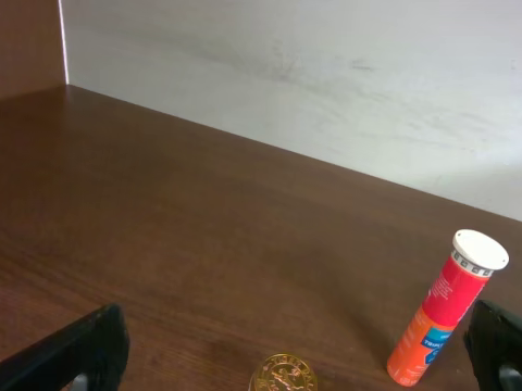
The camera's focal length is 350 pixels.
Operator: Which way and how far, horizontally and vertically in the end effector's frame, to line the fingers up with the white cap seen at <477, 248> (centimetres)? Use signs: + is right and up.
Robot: +11, -5
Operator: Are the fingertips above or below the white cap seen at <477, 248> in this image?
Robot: below
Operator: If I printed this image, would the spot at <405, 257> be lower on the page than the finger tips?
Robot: no
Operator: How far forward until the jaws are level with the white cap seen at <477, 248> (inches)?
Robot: 4
